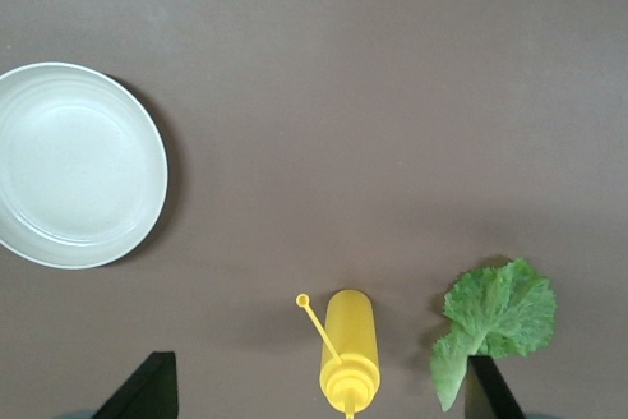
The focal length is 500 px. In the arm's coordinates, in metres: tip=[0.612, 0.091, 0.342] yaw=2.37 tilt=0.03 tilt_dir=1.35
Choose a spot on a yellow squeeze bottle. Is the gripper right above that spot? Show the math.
Yellow squeeze bottle: at (350, 369)
Where the gripper would land: (338, 197)
Offset right in the image ≈ 0.009 m
Offset up in the image ≈ -0.110 m
Image right, in the arm's axes = (cos(yaw), sin(yaw)) = (cos(2.37), sin(2.37)) = (-0.717, 0.697)
Image up, in the arm's axes = (-sin(yaw), cos(yaw)) = (-0.697, -0.717)
Move = offset right × image right + offset up × image up = 0.009 × (-0.717, 0.697) + (-0.110) × (-0.697, -0.717) = (0.070, 0.085) m
Target = tip + move = (0.612, 0.091) + (0.070, 0.085) = (0.682, 0.176) m
Length of the move = √(0.070² + 0.085²) = 0.110 m
Lined up (within 0.02 m)? 0.110 ≥ 0.02, so no
